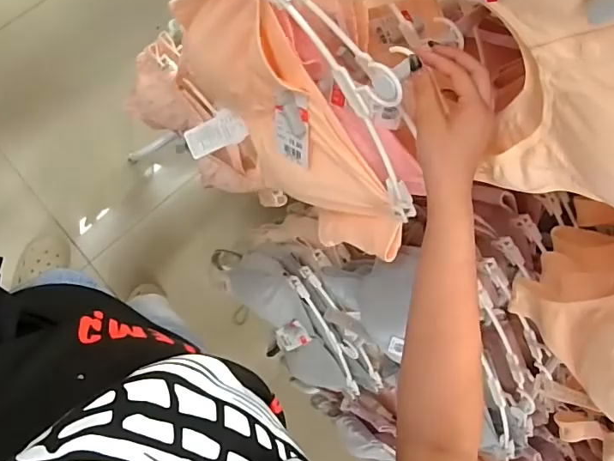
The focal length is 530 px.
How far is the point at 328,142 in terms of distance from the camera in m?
0.526

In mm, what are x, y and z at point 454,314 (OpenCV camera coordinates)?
(115, 61, 397)

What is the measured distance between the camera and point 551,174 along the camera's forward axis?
403 millimetres

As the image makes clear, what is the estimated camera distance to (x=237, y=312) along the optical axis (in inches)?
56.88

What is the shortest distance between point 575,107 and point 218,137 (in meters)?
0.428

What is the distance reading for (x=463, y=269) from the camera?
402 millimetres

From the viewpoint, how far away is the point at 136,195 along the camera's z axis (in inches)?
52.75

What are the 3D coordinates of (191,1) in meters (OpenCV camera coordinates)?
(-0.108, -0.238, 0.502)

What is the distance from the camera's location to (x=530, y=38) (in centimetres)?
31.8

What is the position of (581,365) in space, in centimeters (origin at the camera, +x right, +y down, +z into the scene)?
(27.5, 11.9, 46.0)

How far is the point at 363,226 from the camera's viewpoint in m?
0.562

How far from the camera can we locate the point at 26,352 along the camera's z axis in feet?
1.060

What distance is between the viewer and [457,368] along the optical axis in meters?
0.388
